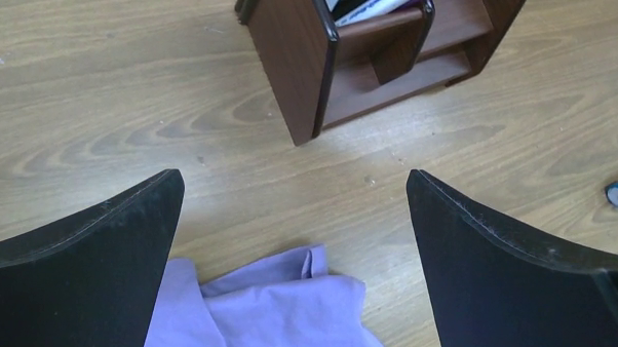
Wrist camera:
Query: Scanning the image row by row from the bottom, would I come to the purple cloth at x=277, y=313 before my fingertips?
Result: yes
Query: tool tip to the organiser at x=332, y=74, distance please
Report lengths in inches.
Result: 5.0
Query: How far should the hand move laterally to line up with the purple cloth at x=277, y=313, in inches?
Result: 0.7 left
